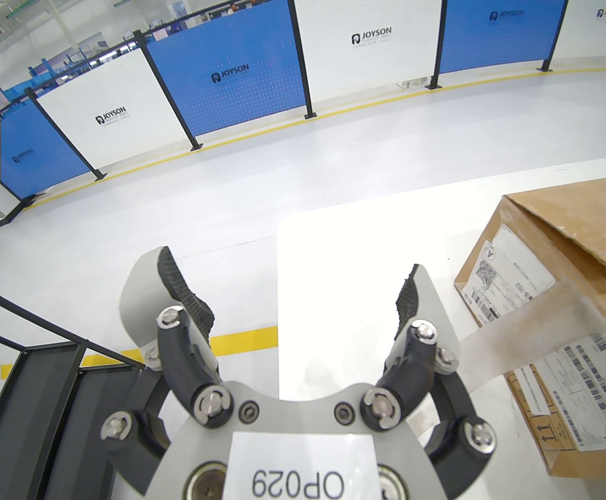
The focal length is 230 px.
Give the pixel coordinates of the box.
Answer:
(559, 223)

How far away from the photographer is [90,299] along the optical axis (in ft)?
4.844

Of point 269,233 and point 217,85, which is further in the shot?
point 217,85

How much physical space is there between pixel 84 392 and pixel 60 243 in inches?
68.99

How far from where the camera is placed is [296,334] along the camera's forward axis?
343mm

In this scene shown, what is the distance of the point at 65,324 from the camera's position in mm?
1392

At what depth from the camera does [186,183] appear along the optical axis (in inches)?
86.74

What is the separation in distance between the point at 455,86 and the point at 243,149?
2533 mm

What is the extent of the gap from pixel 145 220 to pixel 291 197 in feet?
4.279

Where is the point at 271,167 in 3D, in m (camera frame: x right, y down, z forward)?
(-0.219, -0.804, 2.056)

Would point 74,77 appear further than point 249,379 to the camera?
Yes

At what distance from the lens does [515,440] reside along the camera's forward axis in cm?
25.8

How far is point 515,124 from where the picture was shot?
5.826ft

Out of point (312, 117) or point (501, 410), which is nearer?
point (501, 410)

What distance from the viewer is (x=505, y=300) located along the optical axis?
25.9cm

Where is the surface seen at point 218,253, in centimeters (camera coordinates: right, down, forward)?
(-50.1, -1.7, 148.8)

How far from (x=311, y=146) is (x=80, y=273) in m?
2.238

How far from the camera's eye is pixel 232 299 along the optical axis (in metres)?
1.236
